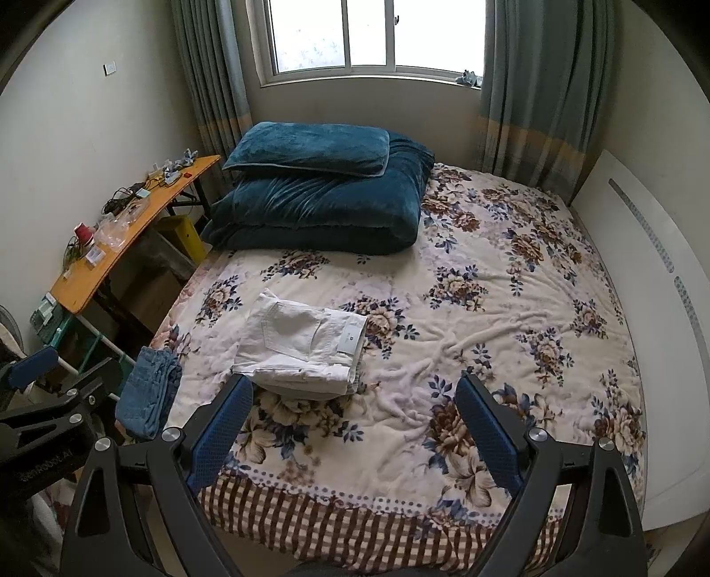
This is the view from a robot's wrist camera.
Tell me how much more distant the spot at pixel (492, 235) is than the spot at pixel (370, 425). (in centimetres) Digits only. 42
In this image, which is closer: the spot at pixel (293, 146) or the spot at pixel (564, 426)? spot at pixel (564, 426)
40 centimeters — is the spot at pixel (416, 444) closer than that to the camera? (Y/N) N
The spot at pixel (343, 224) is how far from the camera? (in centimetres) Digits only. 102
